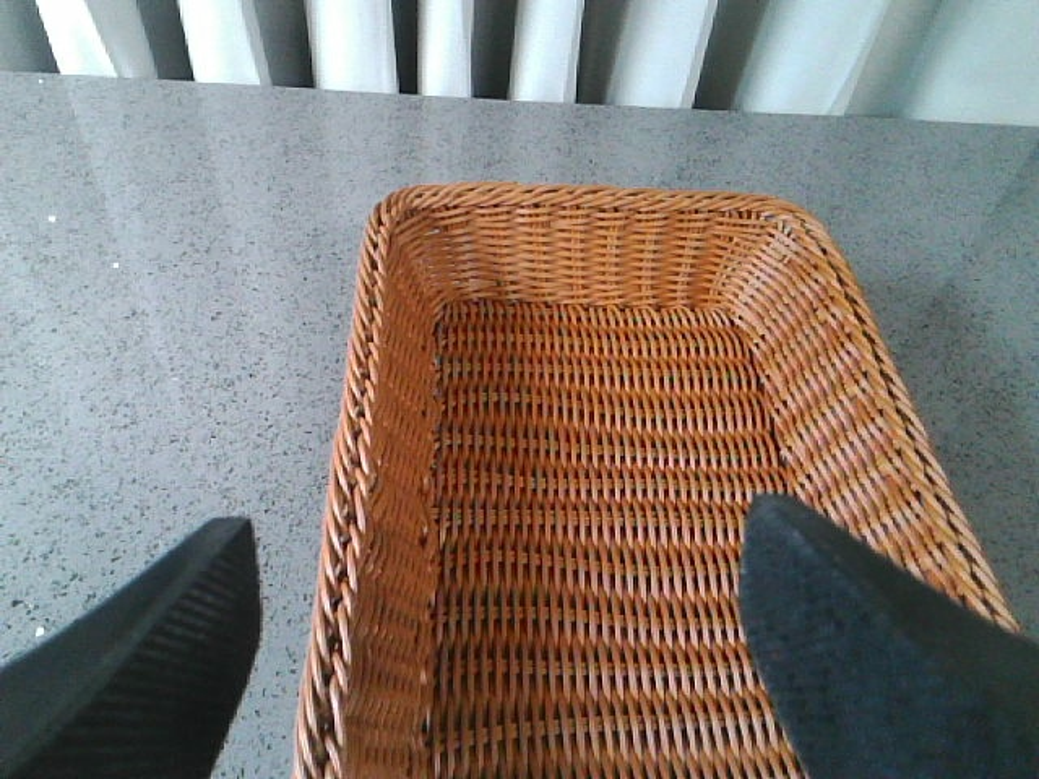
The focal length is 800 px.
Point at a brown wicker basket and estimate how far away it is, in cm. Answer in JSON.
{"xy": [590, 365], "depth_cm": 41.8}
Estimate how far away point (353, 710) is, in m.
0.25
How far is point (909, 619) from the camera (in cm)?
7.9
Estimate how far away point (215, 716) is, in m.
0.10
